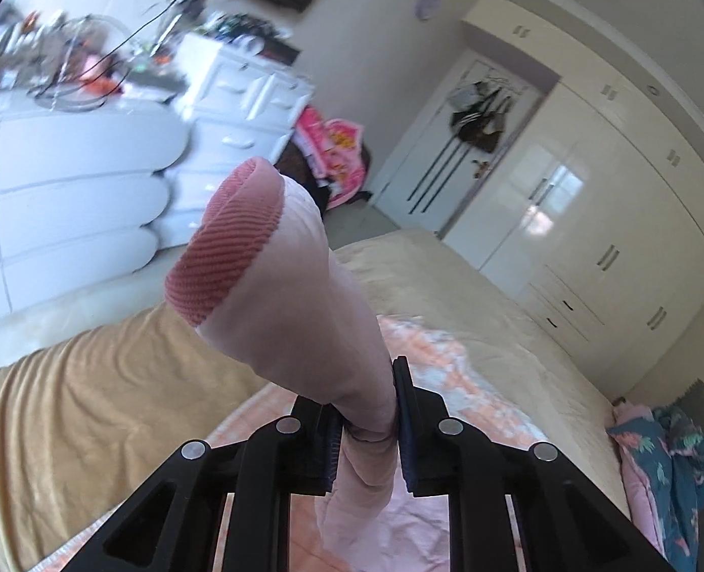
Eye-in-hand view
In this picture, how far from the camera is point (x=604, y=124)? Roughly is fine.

5 ft from the camera.

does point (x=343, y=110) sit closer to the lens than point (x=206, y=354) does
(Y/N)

N

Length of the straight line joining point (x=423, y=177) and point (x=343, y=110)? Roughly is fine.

Somewhere around 4 ft.

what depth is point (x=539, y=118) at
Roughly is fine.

Maybe 6 ft.

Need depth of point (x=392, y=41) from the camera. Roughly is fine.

Maybe 5 ft.

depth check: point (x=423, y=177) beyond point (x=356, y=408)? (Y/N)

Y

